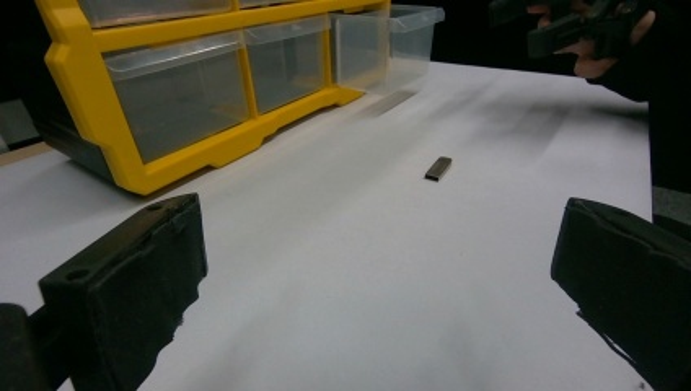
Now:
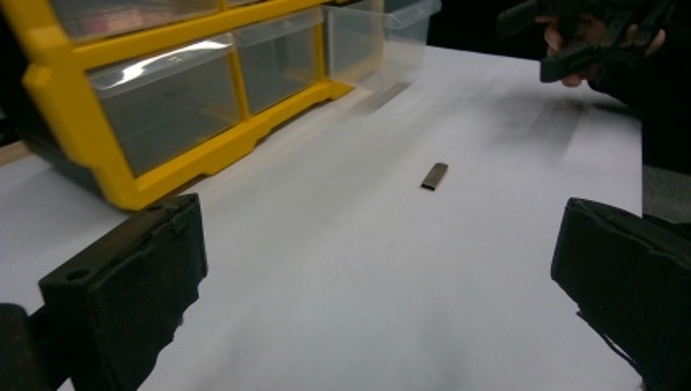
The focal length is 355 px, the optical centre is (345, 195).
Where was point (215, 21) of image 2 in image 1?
[227, 19]
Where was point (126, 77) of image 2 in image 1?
[140, 63]
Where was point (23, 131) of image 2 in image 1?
[41, 122]
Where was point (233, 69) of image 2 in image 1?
[243, 67]
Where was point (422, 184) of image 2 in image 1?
[426, 175]
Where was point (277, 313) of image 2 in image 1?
[277, 287]
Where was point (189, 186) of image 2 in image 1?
[196, 177]
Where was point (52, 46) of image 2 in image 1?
[73, 26]
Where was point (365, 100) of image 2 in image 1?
[371, 106]
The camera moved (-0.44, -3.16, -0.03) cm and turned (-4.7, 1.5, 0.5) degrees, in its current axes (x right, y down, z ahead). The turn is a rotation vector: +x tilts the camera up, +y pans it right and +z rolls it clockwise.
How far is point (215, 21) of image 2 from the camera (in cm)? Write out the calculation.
Match in image 1: (227, 19)
Lens distortion: small
With the camera's turn undone = (227, 19) rotated by (4.7, -1.5, -0.5) degrees = (209, -20)
Disparity in y = -20 - 21 = -41 px
Pixels from centre = -20 - 195 = -215 px
Depth = (focal length * move down - pixels from centre * move ahead) / disparity = (355 * (-3.16) - (-215) * (-0.03)) / (-41) = (-1121.8 - 6.45) / (-41) = -1128.25 / (-41) = 27.5 cm
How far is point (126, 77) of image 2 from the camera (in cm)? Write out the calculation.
Match in image 1: (140, 63)
Lens distortion: small
With the camera's turn undone = (140, 63) rotated by (4.7, -1.5, -0.5) degrees = (119, 28)
Disparity in y = 28 - 77 = -49 px
Pixels from centre = 28 - 195 = -167 px
Depth = (focal length * move down - pixels from centre * move ahead) / disparity = (355 * (-3.16) - (-167) * (-0.03)) / (-49) = (-1121.8 - 5.01) / (-49) = -1126.81 / (-49) = 23.0 cm
